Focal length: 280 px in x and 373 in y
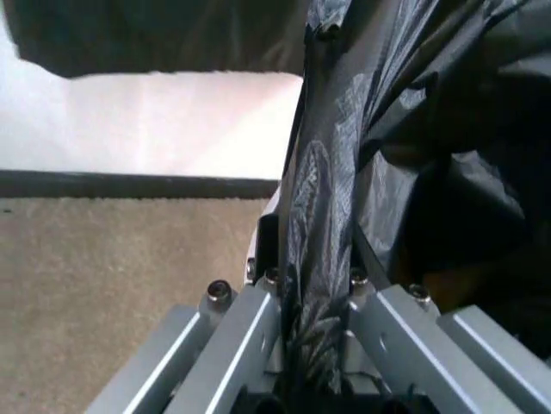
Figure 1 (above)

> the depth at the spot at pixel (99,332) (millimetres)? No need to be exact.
The spot at pixel (99,332) sits about 417 millimetres away.
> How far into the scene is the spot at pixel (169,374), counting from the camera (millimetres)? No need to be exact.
Depth: 69 millimetres.
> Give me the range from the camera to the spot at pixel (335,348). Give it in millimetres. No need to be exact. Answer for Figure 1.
Roughly 87 millimetres from the viewpoint.
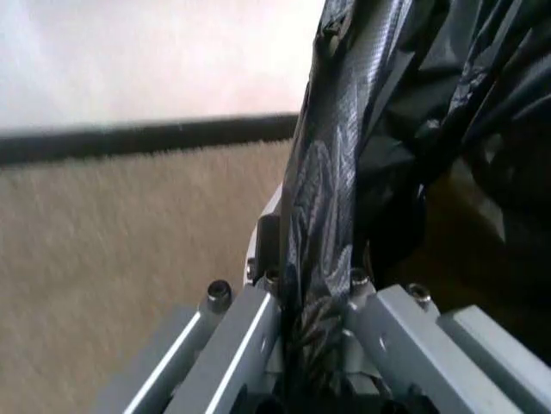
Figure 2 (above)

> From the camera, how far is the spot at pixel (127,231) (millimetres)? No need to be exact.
The spot at pixel (127,231) sits about 408 millimetres away.
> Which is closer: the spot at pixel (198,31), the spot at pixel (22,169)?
The spot at pixel (198,31) is closer.
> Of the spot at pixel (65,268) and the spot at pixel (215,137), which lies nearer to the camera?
It looks like the spot at pixel (65,268) is nearer.
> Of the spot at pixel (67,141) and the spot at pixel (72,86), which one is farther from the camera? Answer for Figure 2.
the spot at pixel (67,141)
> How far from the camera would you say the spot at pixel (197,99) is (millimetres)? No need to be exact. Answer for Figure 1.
I'd estimate 379 millimetres.
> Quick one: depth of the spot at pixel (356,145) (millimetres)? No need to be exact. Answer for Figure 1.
88 millimetres, roughly.
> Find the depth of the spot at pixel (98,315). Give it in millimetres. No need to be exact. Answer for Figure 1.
423 millimetres, roughly.
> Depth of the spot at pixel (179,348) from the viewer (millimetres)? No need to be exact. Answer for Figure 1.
Its depth is about 73 millimetres.
